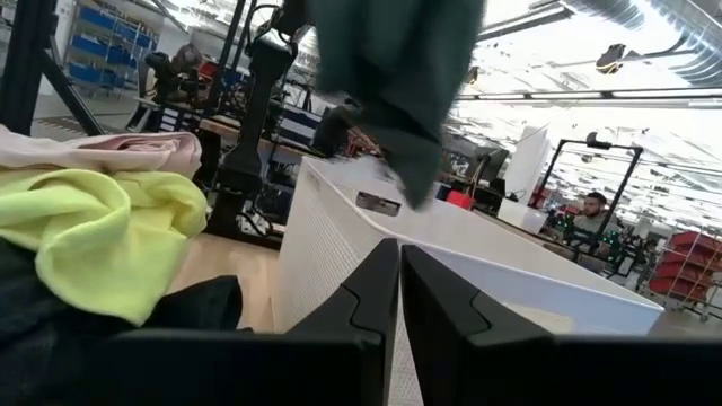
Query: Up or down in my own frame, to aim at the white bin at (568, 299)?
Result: Down.
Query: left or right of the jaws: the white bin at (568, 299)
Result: Right.
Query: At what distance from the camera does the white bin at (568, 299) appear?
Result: 0.267 metres.
